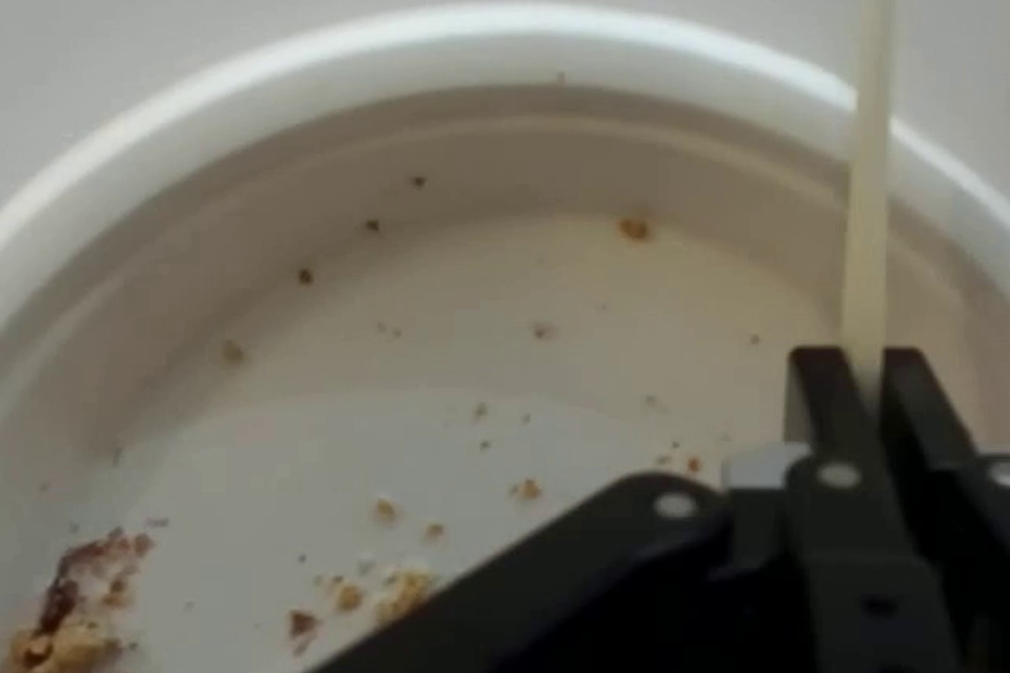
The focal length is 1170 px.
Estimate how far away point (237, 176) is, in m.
0.178
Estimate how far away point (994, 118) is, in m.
0.205
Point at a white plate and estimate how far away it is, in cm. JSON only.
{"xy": [56, 418], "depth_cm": 17.8}
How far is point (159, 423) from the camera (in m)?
0.185
